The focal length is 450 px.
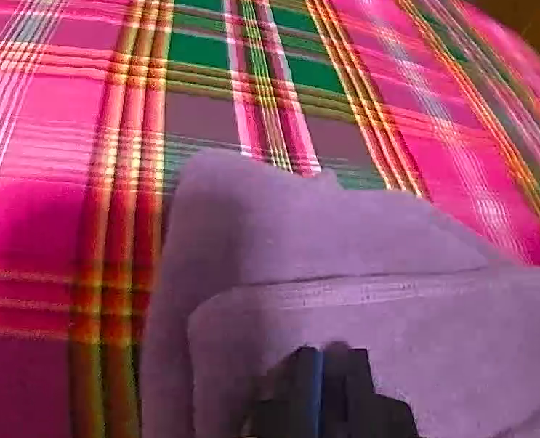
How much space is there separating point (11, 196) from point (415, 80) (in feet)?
0.979

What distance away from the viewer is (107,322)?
137 mm

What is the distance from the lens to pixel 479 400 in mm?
129

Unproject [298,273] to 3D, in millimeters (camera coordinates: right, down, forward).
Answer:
(8, 16, 132)

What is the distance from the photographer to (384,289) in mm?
135

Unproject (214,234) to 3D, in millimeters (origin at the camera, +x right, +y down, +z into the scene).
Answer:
(-17, 5, 134)

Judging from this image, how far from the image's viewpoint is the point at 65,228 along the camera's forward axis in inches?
5.97

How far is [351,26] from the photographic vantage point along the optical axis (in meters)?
0.357

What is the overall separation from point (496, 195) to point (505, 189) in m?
0.018

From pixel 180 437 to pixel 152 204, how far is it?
94mm

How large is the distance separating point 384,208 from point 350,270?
35 mm

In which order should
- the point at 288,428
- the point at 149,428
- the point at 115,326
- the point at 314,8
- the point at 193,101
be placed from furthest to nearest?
the point at 314,8
the point at 193,101
the point at 115,326
the point at 149,428
the point at 288,428

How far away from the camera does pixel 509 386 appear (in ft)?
0.443

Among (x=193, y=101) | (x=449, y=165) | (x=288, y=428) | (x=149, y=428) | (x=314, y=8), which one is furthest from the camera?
(x=314, y=8)

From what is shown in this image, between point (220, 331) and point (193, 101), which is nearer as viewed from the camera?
point (220, 331)

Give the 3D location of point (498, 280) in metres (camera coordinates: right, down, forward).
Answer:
(0.088, 0.024, 0.156)

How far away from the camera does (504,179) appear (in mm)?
286

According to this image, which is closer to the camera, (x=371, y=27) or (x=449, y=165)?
(x=449, y=165)

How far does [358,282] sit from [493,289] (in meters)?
0.061

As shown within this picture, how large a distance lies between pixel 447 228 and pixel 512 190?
0.483 ft

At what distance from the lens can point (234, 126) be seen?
21.9 cm

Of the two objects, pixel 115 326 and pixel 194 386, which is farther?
pixel 115 326

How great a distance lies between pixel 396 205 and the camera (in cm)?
16.7
